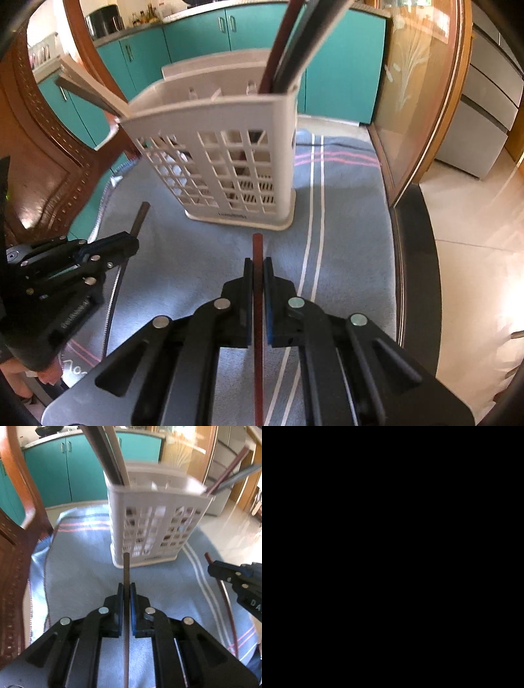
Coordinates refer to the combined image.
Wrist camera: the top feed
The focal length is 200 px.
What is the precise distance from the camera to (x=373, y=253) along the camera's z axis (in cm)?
17.0

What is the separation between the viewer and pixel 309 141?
0.28 metres

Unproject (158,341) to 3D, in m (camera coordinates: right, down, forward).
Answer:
(-0.035, 0.044, 0.053)

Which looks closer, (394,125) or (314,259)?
(314,259)

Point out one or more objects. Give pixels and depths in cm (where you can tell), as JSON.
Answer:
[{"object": "tiled floor", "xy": [475, 230]}, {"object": "teal cabinets", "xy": [196, 36]}, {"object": "glass cabinet door", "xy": [416, 82]}, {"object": "reddish stick", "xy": [258, 252], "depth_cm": 12.2}]

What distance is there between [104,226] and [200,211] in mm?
151

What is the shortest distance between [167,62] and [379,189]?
138.7 cm

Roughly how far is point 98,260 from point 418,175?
1129 mm

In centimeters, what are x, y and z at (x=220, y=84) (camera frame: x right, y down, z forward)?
(-3.6, -11.8, 15.3)

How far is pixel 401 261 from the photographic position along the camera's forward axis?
59.2 centimetres

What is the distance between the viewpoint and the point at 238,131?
5.02 inches

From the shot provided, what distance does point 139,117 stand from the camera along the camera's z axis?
11.7 cm

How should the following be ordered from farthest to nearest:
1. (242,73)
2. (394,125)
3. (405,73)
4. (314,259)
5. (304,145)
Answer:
(394,125)
(405,73)
(304,145)
(314,259)
(242,73)

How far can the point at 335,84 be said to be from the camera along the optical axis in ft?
3.00

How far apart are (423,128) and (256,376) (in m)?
0.78

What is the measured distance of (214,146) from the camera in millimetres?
136

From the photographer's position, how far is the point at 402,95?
0.60m

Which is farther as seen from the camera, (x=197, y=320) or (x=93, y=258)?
(x=93, y=258)
